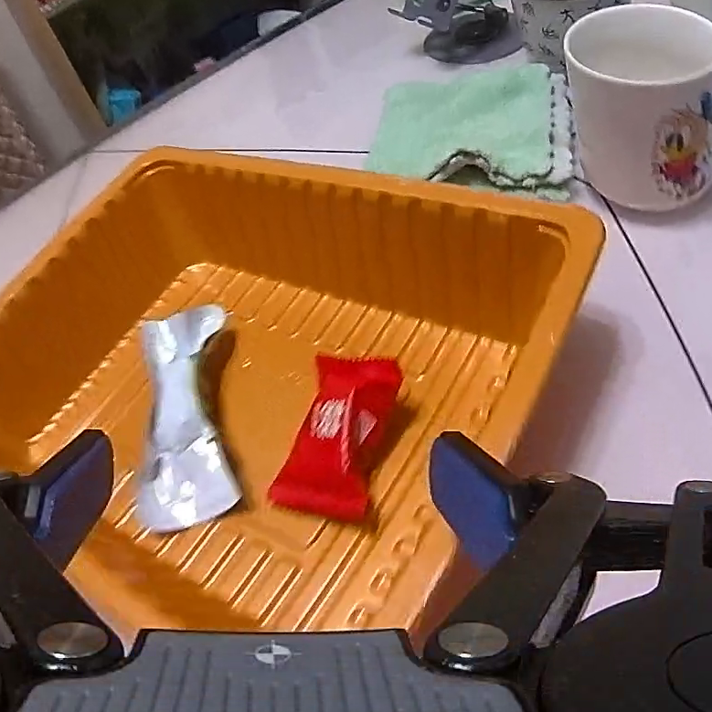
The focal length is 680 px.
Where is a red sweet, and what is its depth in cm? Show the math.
Pixel: (321, 478)
Edge pixels: (315, 513), (354, 360)
Size in pixels = sqrt((354 - 315)**2 + (513 - 360)**2) = 158 px
Real size ~ 6.5 cm
Depth = focal length * real size / size in pixels = 680 * 6.5 / 158 = 28.0 cm
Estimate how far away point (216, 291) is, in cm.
39.2
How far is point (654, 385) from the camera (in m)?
0.254
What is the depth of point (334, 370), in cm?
28.6
